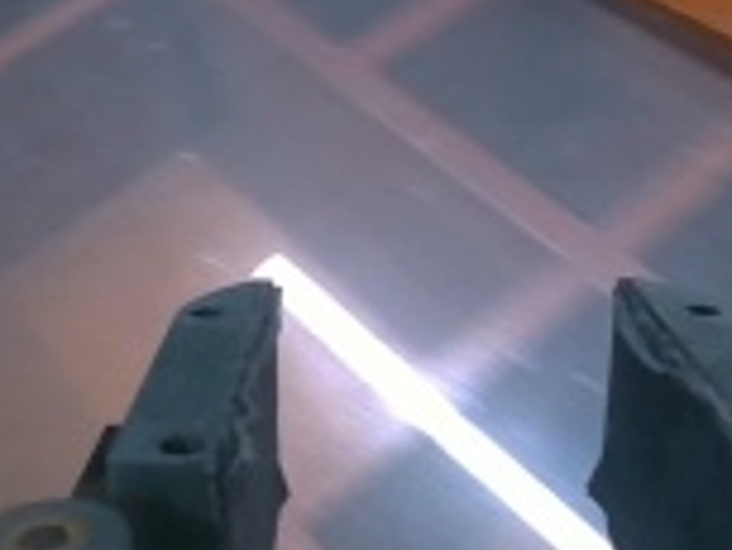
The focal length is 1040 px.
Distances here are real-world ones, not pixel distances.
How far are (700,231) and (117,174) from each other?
10.9 centimetres

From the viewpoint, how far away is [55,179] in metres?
0.20

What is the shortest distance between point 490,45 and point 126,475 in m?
0.15

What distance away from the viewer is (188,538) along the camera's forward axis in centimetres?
7.2

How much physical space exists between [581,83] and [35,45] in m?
0.12

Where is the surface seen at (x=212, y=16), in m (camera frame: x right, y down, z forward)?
(-0.033, -0.056, 0.228)

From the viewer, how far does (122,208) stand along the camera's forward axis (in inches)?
7.81

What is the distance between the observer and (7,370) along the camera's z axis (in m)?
0.18

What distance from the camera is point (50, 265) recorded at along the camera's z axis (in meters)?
0.19

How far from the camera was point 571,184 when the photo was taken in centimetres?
18.4

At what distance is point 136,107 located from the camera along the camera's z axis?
214mm

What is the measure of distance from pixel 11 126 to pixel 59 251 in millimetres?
38

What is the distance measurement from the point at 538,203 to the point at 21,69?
0.388 feet

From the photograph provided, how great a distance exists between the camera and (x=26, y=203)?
20.2 cm

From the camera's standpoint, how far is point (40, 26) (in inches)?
9.25

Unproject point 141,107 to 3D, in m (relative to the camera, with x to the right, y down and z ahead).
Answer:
(-0.046, -0.034, 0.214)

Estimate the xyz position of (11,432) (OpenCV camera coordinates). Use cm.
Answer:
(-5.8, 2.6, 17.0)

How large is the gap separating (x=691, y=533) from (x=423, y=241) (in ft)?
0.35
